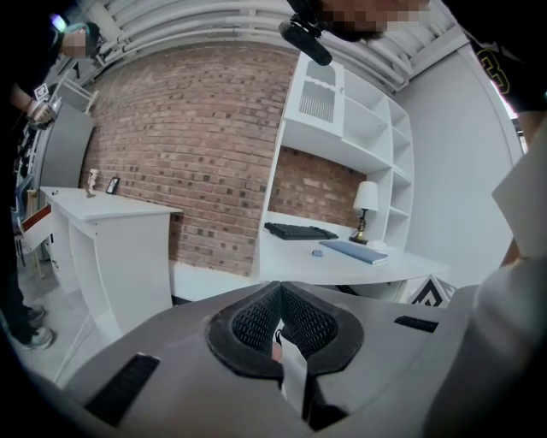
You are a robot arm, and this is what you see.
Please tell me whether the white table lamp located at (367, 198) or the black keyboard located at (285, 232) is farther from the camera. The white table lamp.
